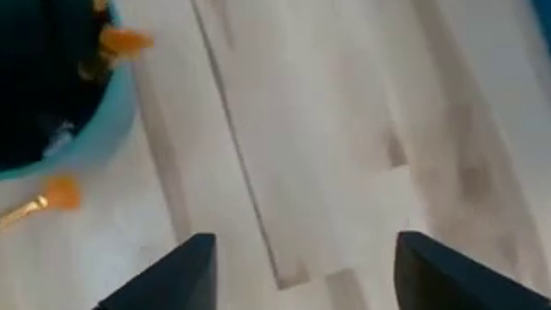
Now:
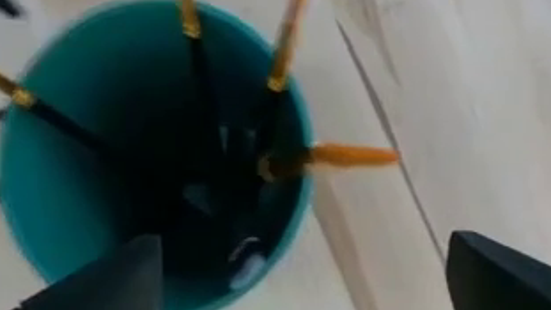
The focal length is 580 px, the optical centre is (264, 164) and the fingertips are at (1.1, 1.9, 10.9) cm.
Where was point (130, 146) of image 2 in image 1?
out of view
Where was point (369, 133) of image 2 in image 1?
[207, 92]
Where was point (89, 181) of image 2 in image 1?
out of view
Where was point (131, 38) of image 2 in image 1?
out of view
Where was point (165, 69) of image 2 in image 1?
out of view
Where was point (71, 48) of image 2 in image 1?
out of view
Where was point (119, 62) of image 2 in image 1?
out of view
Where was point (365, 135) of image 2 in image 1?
[204, 94]
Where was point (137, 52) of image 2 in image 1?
out of view
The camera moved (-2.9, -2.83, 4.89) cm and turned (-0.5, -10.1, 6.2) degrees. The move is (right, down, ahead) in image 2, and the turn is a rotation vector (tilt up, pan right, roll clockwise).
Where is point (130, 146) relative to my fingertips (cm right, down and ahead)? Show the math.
Same point in image 1: out of view, so can't triangulate
Depth by eye ≈ 21.9 cm
Right of the camera = (x - centre x) × depth / focal length = (130 - 264) × 21.9 / 580 = -5.1 cm
Down from the camera = (y - centre y) × depth / focal length = (146 - 164) × 21.9 / 580 = -0.7 cm
From the fingertips = (right, down, depth) - fingertips = (-5.1, -0.7, 21.9) - (1.1, 1.9, 10.9) = (-6.2, -2.6, 11.0) cm
Is that point where the fingertips would close? no
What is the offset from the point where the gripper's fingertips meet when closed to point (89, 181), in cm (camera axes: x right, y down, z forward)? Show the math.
Same point in image 1: out of view, so can't triangulate
Depth by eye ≈ 19.5 cm
Right of the camera = (x - centre x) × depth / focal length = (89 - 264) × 19.5 / 580 = -5.9 cm
Down from the camera = (y - centre y) × depth / focal length = (181 - 164) × 19.5 / 580 = 0.6 cm
From the fingertips = (right, down, depth) - fingertips = (-5.9, 0.6, 19.5) - (1.1, 1.9, 10.9) = (-7.0, -1.3, 8.6) cm
Is that point where the fingertips would close? no
